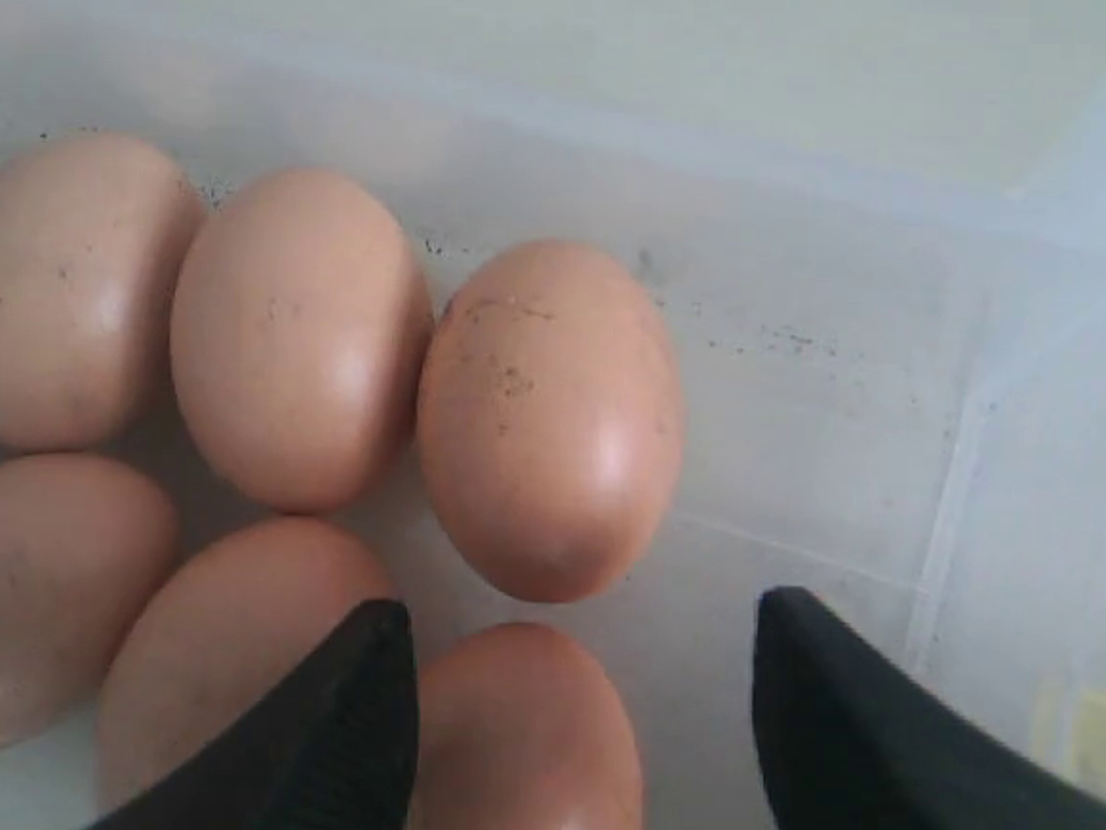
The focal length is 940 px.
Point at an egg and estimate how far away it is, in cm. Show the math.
Position in the image: (303, 311)
Endpoints: (266, 506), (331, 171)
Apparent size = sqrt((331 - 266)^2 + (506 - 171)^2) = 341 px
Actual size: about 5.4 cm
Distance = focal length * actual size / apparent size = 940 * 5.4 / 341 = 14.9 cm
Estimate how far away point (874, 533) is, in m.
0.173
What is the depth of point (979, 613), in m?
0.169
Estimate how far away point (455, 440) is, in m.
0.134
